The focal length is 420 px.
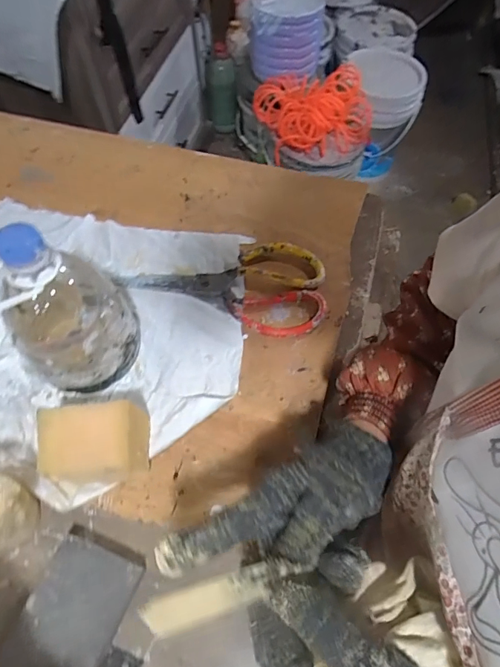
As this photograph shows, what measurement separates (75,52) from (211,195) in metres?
0.671

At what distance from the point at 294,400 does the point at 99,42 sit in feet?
3.294

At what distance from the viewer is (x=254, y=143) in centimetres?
155.2

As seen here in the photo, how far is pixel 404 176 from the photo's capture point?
1.708 metres

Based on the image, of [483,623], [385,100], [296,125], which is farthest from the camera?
[385,100]

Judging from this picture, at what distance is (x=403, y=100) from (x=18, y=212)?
1.316 metres

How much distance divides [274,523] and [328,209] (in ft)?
1.313

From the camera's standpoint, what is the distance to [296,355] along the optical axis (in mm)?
445

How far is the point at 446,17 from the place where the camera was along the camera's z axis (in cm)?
205.5

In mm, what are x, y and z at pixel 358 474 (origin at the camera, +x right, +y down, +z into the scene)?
(72, 92, 273)

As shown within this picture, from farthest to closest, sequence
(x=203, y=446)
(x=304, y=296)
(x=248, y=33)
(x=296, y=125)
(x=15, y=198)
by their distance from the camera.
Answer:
1. (x=248, y=33)
2. (x=296, y=125)
3. (x=15, y=198)
4. (x=304, y=296)
5. (x=203, y=446)

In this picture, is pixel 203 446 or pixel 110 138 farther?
pixel 110 138

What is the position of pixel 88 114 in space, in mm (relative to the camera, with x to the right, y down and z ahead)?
(-457, -626, 1240)

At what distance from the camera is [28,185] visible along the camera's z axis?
55.8cm

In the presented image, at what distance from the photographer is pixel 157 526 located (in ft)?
1.210

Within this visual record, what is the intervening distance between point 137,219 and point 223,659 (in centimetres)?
46.3

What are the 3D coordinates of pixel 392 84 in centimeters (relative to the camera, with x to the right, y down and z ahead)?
(46.2, -80.0, 134.1)

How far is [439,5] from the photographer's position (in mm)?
1621

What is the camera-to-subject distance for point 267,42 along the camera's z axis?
48.92 inches

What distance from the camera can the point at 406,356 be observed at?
323mm

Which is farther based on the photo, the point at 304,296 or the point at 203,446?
the point at 304,296

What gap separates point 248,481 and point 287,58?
4.397ft

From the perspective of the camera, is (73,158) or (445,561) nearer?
(445,561)
